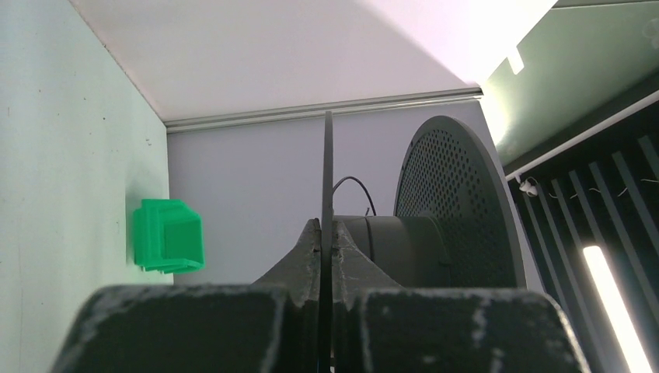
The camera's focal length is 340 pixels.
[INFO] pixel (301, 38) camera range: 27.8 in
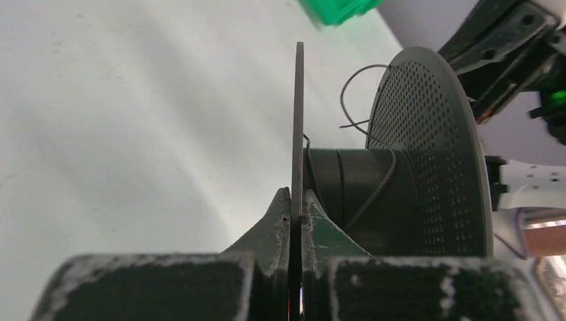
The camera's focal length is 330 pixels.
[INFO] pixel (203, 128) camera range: 17.4 in
